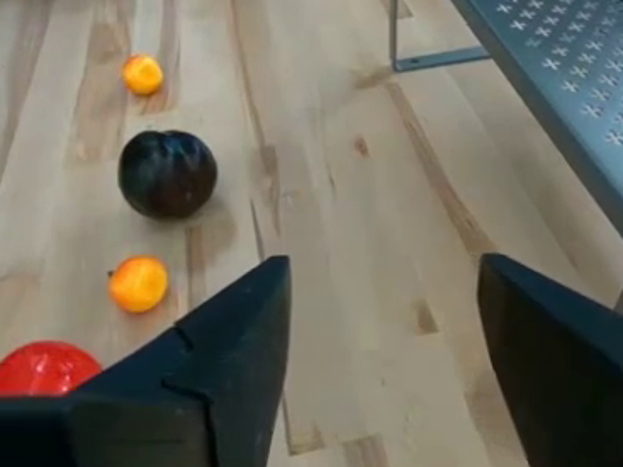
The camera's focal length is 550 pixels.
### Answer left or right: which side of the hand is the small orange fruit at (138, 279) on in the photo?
left

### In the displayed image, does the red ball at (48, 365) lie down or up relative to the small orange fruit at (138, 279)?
down

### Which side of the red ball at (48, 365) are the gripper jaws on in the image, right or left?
right

